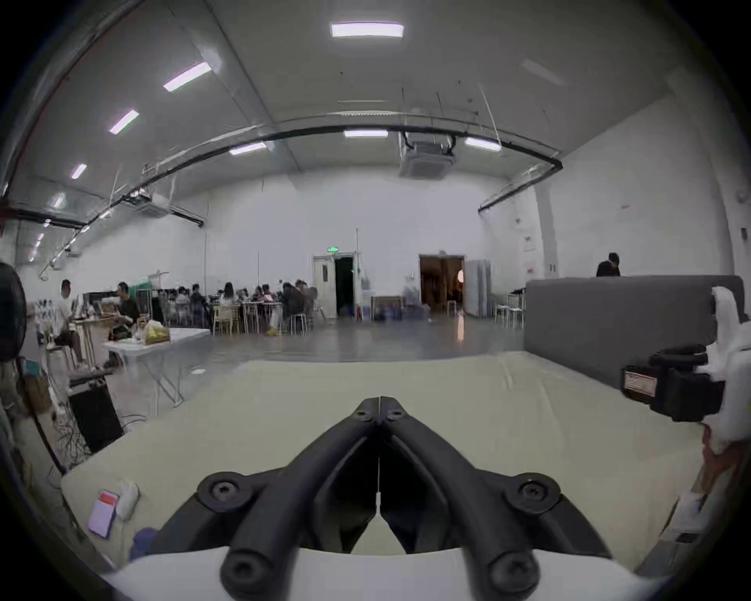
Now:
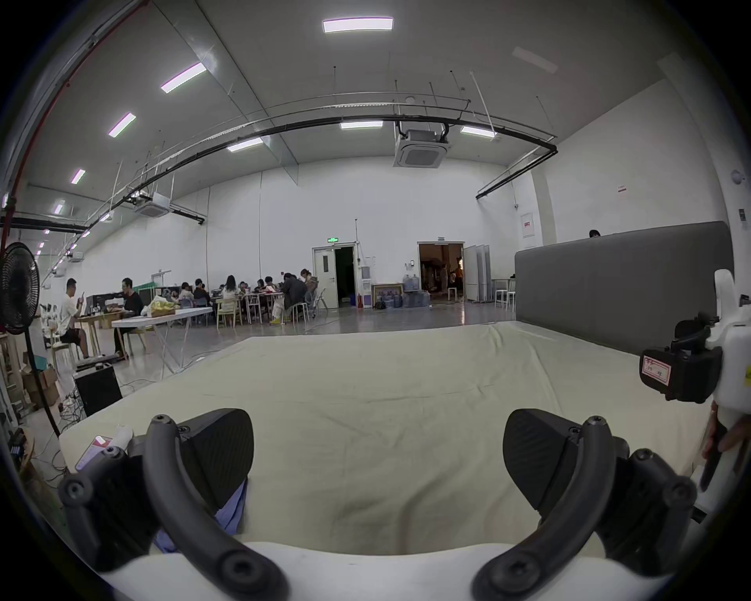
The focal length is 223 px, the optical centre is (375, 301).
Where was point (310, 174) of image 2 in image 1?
[312, 181]
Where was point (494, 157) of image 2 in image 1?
[498, 169]
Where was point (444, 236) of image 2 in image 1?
[445, 249]
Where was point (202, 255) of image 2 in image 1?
[200, 258]
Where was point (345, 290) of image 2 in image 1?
[343, 300]
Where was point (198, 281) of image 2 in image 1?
[195, 286]
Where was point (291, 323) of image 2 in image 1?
[289, 333]
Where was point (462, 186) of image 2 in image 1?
[465, 198]
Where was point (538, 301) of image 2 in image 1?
[548, 333]
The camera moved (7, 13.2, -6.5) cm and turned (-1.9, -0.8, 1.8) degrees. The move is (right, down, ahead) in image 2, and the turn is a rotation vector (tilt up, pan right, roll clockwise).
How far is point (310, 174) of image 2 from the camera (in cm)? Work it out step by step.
In image 1: (312, 181)
Lens distortion: too large to triangulate
Estimated depth ≈ 689.6 cm
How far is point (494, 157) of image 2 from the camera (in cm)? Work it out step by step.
In image 1: (498, 169)
Lens distortion: too large to triangulate
Estimated depth ≈ 649.1 cm
